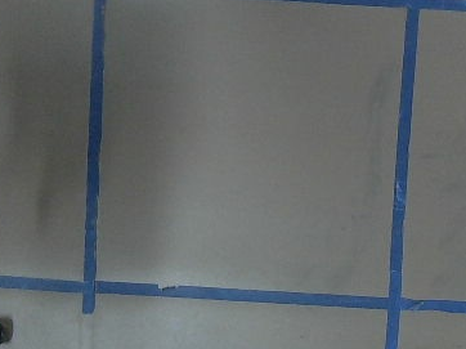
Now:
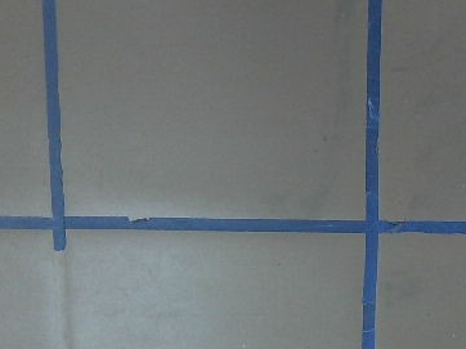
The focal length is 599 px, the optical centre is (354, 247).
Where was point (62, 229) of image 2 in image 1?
[92, 293]
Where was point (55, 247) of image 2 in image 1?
[84, 311]
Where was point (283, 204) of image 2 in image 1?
[310, 278]
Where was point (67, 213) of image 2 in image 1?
[98, 277]
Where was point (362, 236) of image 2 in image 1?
[384, 312]
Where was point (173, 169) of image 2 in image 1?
[204, 240]
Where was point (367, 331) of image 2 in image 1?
out of view
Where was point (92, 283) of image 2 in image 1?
[116, 348]
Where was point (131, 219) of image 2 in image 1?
[161, 287]
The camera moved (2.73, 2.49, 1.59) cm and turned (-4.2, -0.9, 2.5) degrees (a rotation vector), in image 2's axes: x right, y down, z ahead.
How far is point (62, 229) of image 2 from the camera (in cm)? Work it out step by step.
Match in image 1: (92, 293)
Lens distortion: small
With the camera's turn undone = (92, 293) rotated by (4.2, 0.9, -2.5) degrees = (105, 260)
Disparity in x = 105 - 62 = 43 px
Pixels from centre = 105 - 354 = -249 px
Depth = (focal length × move right - pixels from centre × move ahead) / disparity = (599 × 2.73 - (-249) × 1.59) / 43 = (1635.27 - (-395.91)) / 43 = 2031.18 / 43 = 47.2 cm
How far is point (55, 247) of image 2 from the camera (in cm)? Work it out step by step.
Match in image 1: (84, 311)
Lens distortion: small
With the camera's turn undone = (84, 311) rotated by (4.2, 0.9, -2.5) degrees = (99, 278)
Disparity in x = 99 - 55 = 44 px
Pixels from centre = 99 - 354 = -255 px
Depth = (focal length × move right - pixels from centre × move ahead) / disparity = (599 × 2.73 - (-255) × 1.59) / 44 = (1635.27 - (-405.45)) / 44 = 2040.72 / 44 = 46.4 cm
